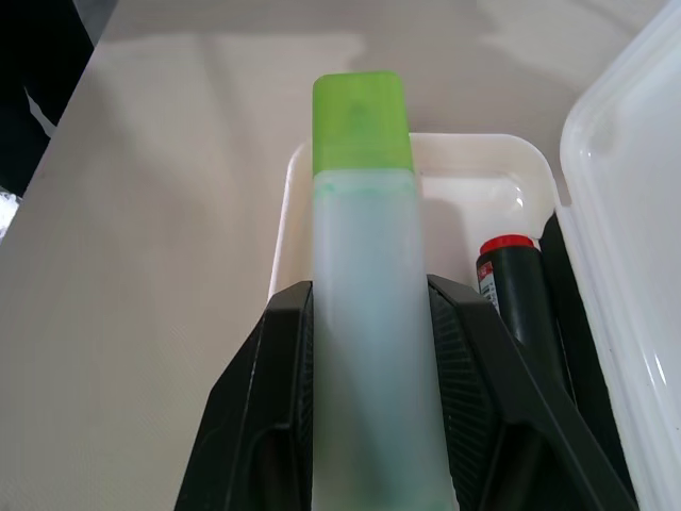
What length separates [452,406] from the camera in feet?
0.235

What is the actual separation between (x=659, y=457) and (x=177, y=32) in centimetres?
26.6

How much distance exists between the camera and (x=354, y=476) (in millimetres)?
75

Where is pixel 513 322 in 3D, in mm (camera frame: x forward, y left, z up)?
(120, -51, -19)

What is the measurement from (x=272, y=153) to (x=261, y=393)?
0.418ft

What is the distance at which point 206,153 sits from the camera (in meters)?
0.175

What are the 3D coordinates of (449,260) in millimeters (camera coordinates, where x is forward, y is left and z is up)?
(144, -39, -2)

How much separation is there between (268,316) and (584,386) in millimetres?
90

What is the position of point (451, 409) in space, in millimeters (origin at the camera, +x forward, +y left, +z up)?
(72, -20, -27)

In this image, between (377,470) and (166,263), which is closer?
(377,470)

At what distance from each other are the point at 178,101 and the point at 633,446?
21.0 centimetres

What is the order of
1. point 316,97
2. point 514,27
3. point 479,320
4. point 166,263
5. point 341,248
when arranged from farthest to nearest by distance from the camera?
point 514,27 > point 166,263 > point 316,97 > point 341,248 > point 479,320

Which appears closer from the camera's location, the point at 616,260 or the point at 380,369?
the point at 380,369

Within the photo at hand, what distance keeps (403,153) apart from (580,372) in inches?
3.04

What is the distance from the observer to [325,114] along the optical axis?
11.0 centimetres

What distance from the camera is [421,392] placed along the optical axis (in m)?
0.079

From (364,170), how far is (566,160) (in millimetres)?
92

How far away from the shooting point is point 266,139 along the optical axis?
0.177 m

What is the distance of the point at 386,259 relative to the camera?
0.091 meters

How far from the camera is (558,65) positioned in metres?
0.192

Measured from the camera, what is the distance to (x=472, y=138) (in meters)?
0.158

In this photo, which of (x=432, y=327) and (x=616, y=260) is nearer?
(x=432, y=327)

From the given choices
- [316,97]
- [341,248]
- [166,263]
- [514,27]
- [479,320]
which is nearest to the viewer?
[479,320]
